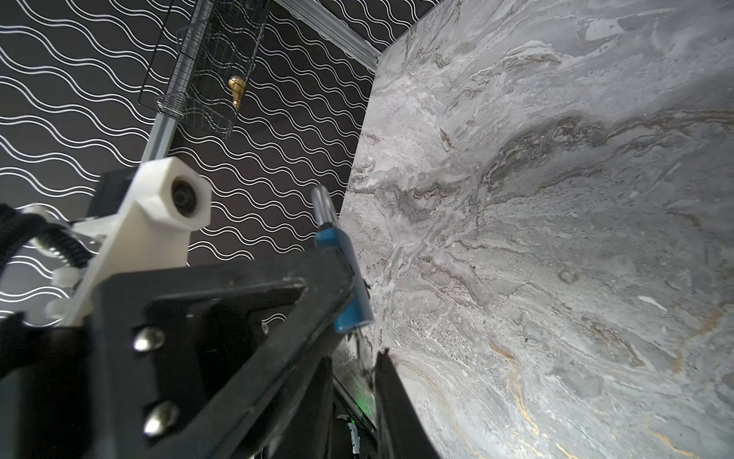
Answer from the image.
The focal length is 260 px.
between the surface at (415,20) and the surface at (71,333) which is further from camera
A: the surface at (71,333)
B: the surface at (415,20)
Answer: B
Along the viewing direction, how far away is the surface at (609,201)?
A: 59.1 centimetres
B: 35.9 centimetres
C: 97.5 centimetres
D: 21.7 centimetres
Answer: D
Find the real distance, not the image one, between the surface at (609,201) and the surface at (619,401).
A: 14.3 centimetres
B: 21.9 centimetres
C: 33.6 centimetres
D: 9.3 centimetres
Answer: A
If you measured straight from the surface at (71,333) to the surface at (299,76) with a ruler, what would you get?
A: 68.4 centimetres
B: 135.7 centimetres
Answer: A
